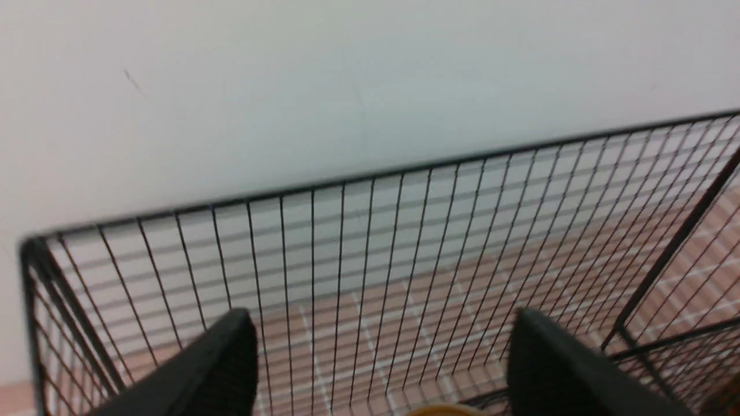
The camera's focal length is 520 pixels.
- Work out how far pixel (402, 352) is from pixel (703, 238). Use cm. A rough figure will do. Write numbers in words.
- Thirty-eight centimetres.
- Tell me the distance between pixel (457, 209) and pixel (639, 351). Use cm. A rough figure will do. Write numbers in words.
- Eighteen centimetres.
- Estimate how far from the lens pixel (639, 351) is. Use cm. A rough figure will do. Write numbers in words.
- Forty-two centimetres.
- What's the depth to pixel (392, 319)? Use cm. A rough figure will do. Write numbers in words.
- Forty-six centimetres.
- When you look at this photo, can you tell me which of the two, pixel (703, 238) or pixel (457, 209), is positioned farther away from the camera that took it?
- Pixel (703, 238).
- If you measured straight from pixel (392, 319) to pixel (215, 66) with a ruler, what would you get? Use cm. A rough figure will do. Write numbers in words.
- Twenty-seven centimetres.
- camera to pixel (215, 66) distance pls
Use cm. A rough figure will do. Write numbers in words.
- Twenty-seven centimetres.
